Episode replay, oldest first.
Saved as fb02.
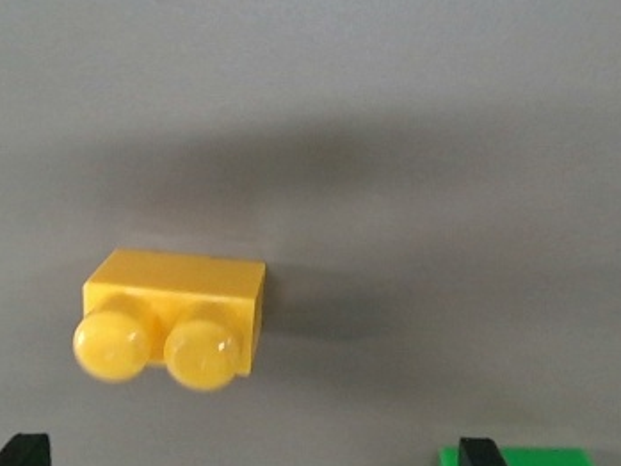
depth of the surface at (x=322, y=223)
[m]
0.274
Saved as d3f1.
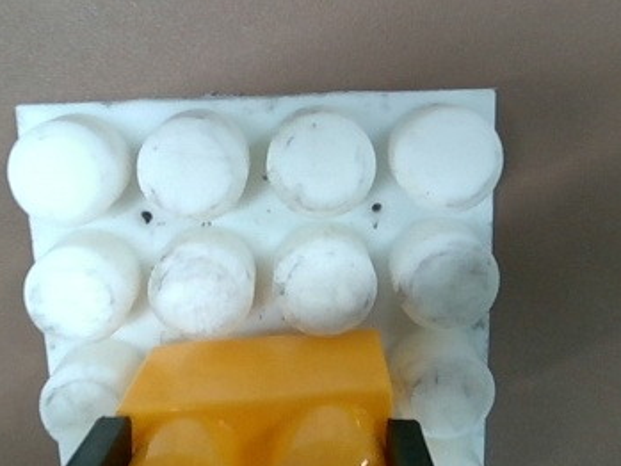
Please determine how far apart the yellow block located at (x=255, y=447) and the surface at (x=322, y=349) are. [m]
0.035
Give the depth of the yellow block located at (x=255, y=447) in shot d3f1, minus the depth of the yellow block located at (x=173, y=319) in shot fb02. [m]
-0.094
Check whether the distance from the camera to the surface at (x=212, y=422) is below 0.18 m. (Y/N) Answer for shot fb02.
N
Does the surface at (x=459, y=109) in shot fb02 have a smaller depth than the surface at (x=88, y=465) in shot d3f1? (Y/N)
N
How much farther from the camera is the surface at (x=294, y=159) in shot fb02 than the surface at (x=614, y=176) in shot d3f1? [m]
0.070
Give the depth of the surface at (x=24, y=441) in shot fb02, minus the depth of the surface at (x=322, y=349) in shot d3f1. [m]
-0.034
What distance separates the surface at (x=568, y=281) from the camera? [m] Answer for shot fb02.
0.279
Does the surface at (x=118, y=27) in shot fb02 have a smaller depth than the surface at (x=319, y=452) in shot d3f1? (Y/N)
N
